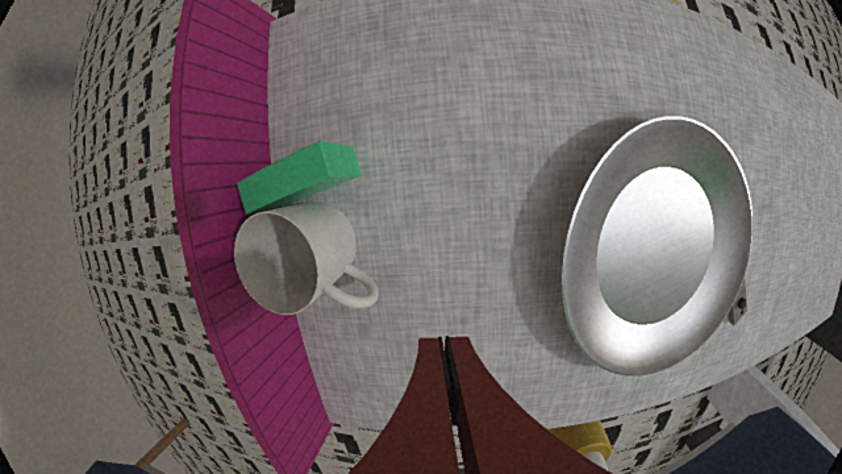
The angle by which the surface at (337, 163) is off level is 90°.
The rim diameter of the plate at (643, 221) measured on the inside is 0.27 m.
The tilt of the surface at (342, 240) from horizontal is 88°.
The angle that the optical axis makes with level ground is 75°.
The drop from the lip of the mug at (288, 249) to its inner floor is 0.08 m.
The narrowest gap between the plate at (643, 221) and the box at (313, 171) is 0.19 m.
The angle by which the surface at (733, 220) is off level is 32°.
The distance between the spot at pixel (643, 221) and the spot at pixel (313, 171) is 0.31 m.
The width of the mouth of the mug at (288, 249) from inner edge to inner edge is 0.08 m.
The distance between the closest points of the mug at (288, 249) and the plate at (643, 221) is 0.16 m.
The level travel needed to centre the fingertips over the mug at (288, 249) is 0.14 m.
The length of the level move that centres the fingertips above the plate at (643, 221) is 0.23 m.
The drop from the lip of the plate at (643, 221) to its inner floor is 0.03 m.
